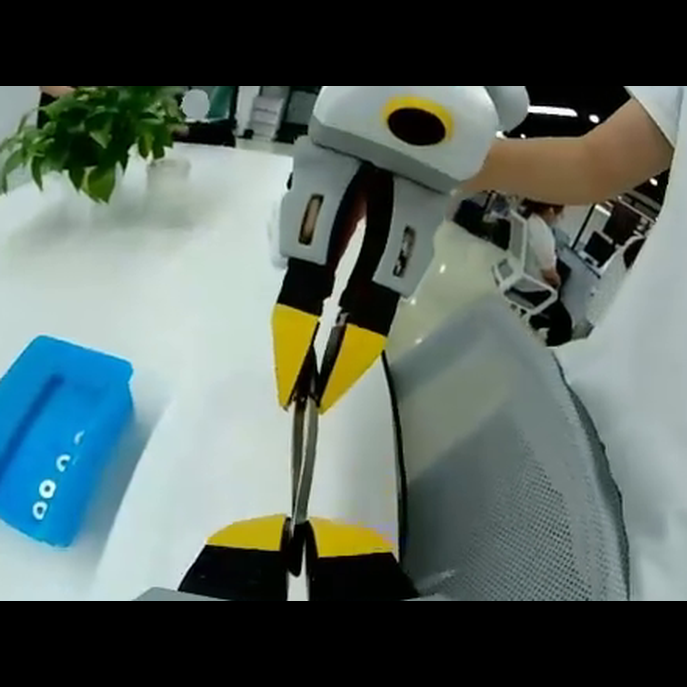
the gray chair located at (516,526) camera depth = 21.9 cm
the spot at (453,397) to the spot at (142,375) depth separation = 6.8 cm
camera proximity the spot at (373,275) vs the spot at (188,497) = the spot at (373,275)
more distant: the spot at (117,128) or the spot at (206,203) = the spot at (206,203)
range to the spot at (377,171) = 14.8 cm
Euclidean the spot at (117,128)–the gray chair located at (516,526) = 74.9 cm
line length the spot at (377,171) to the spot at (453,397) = 27.7 cm
